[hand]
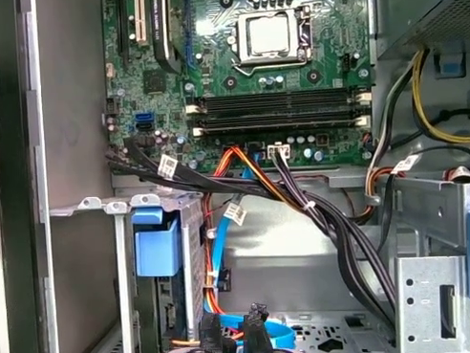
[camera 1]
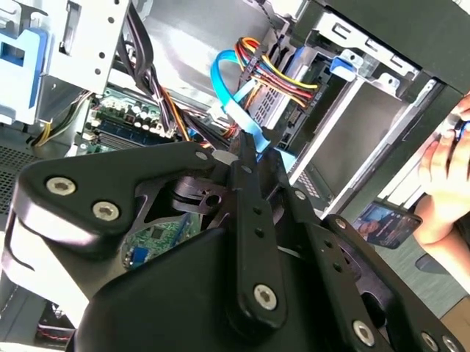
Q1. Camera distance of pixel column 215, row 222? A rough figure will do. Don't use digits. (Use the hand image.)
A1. Thirty-three centimetres.

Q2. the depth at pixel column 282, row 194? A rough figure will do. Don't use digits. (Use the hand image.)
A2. Thirty centimetres.

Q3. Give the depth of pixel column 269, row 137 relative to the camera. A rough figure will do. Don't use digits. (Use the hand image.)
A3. Thirty-five centimetres.

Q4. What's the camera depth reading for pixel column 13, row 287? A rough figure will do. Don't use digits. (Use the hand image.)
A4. Twenty-one centimetres.

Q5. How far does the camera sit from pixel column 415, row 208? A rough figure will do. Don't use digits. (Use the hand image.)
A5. Twenty-six centimetres.

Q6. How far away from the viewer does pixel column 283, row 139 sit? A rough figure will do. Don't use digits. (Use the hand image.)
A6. Thirty-five centimetres.

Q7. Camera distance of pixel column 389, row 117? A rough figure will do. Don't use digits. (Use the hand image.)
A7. Thirty-four centimetres.

